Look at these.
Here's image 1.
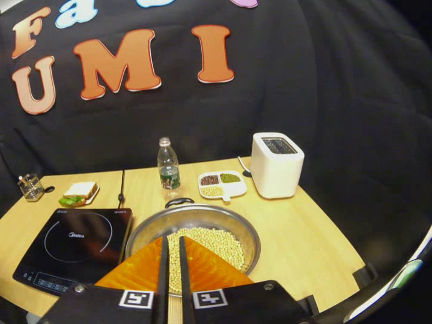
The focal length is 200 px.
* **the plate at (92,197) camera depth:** 22.6 inches
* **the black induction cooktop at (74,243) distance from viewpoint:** 12.8 inches
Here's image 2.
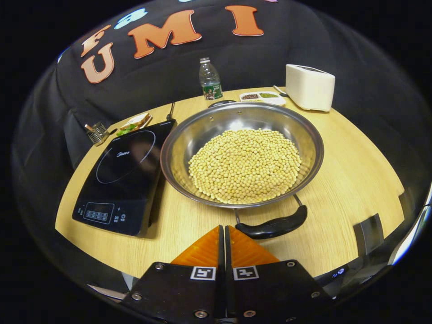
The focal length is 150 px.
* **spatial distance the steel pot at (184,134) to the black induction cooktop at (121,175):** 6.4 inches
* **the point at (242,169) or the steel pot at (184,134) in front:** the point at (242,169)
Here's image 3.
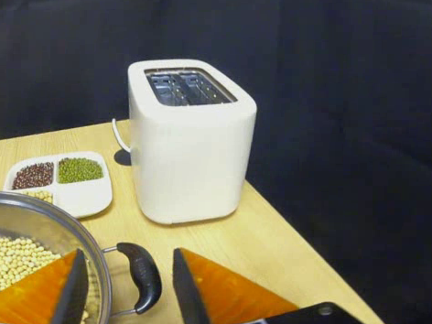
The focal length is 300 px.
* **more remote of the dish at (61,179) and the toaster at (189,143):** the dish
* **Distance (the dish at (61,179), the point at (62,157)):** 2.8 inches
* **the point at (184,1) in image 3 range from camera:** 22.4 inches
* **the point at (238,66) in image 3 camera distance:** 28.5 inches
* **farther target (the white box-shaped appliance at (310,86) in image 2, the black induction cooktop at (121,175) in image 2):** the white box-shaped appliance
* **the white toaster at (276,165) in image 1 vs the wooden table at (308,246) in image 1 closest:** the wooden table
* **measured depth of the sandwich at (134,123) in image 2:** 19.2 inches
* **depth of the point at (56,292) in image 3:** 3.8 inches
